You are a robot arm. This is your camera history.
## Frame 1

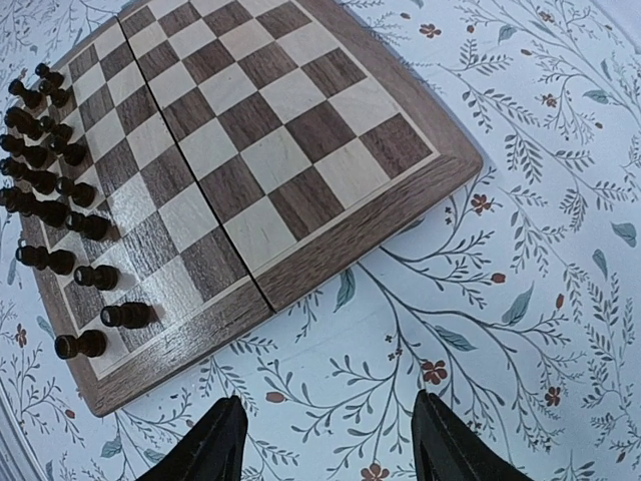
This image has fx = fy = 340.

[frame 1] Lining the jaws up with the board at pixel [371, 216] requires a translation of 2.4 centimetres right and 2.3 centimetres up.
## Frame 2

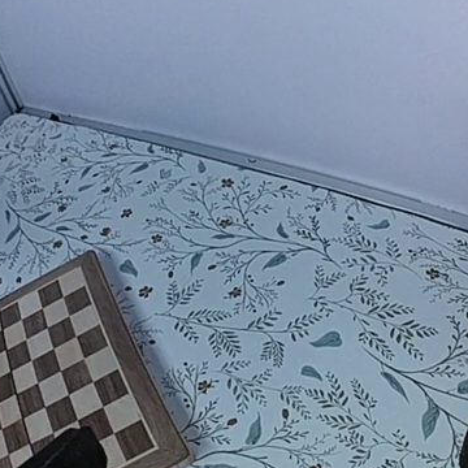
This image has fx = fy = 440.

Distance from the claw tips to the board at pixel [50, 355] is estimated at 41.5 centimetres.
